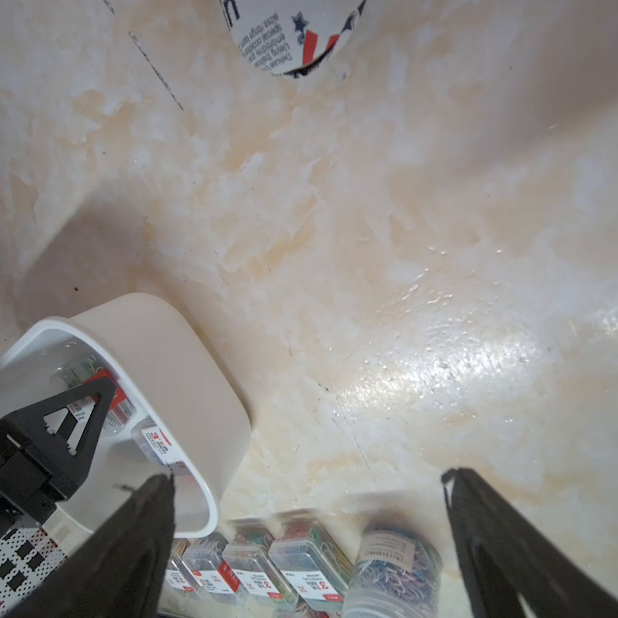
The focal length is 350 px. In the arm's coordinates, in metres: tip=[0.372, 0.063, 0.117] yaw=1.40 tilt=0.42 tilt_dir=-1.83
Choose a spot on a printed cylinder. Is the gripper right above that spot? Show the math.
Printed cylinder: at (292, 37)
Spot straight below the gripper: (392, 323)
Error right in the image ~ -0.038 m
Error up in the image ~ 0.115 m
Image right, in the arm's axes = (cos(yaw), sin(yaw)) = (cos(1.40), sin(1.40)) = (0.170, 0.985)
Image up, in the arm's axes = (-sin(yaw), cos(yaw)) = (-0.985, 0.170)
Move = error right * image right + error up * image up = -0.038 * (0.170, 0.985) + 0.115 * (-0.985, 0.170) = (-0.120, -0.018) m
Target = tip + move = (0.372, 0.063) + (-0.120, -0.018) = (0.252, 0.045) m
Length of the move = sqrt((-0.120)**2 + (-0.018)**2) = 0.121 m
Lined up (within 0.02 m)? 0.121 >= 0.02, so no
